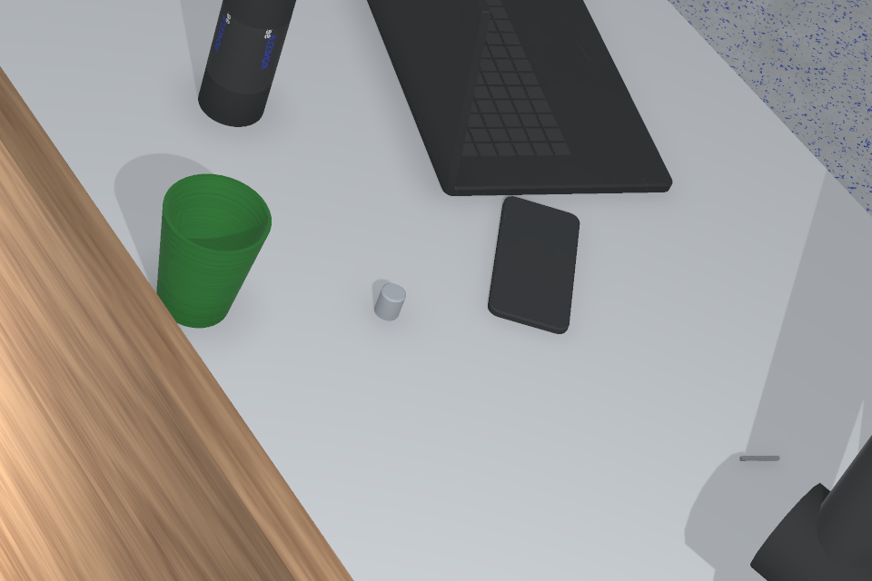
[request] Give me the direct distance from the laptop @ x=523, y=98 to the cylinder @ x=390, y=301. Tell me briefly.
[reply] Close to 0.33 metres.
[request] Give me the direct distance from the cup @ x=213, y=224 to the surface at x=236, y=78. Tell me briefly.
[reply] Close to 0.18 metres.
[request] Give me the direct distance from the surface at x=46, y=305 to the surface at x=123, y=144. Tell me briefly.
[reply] Close to 0.89 metres.
